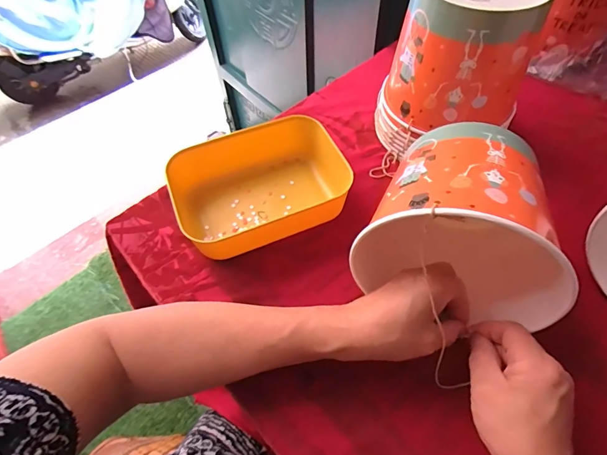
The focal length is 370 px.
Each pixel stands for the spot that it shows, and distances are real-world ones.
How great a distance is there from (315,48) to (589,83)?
518mm

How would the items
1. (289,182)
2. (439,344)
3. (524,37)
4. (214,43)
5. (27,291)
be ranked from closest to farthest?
(439,344) < (524,37) < (289,182) < (214,43) < (27,291)

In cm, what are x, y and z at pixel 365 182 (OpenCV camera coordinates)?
(7.7, -5.6, 45.5)

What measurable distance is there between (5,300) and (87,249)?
325 mm

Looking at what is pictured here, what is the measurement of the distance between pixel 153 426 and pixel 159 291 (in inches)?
34.29

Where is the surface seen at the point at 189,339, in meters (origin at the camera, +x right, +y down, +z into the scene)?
(-0.093, 0.091, 0.298)

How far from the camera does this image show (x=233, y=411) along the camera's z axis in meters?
0.560

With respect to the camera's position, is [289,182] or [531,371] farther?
[289,182]

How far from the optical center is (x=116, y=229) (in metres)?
0.438

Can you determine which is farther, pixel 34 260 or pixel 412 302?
pixel 34 260

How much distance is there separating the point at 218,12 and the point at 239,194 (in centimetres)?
92.9

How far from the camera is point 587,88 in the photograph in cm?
53.9

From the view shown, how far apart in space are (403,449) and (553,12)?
573 mm

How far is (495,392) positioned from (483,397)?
10mm

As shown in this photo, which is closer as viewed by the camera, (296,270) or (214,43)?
(296,270)

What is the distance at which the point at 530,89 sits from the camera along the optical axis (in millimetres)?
549

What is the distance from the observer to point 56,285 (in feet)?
4.632

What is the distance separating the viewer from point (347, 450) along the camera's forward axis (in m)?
0.306

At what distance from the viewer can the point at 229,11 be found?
1076mm

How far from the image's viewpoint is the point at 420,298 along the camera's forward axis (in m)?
0.293

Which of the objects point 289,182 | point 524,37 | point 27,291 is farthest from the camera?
point 27,291

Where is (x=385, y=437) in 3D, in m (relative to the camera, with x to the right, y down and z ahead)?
(0.070, 0.179, 0.312)

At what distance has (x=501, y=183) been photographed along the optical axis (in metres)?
0.269
